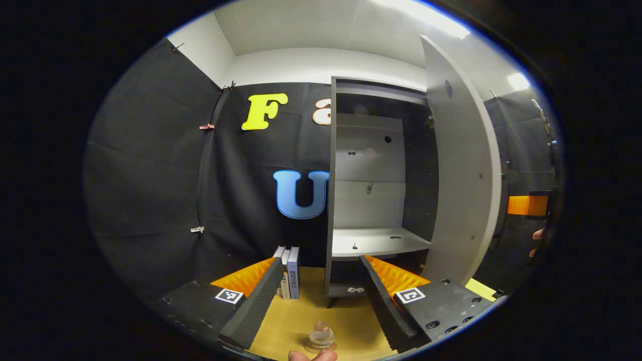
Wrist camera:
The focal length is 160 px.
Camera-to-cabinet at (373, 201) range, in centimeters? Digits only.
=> 71.9
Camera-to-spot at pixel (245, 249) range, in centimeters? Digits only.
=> 85.5
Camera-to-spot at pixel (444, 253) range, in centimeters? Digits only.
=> 33.3
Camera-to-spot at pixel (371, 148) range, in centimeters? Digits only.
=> 72.8
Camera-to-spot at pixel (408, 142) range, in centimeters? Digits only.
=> 67.5
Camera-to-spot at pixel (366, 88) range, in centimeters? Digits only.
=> 45.4
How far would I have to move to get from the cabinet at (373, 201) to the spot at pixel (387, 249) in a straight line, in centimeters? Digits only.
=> 30.8
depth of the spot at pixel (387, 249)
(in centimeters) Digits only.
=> 45.2
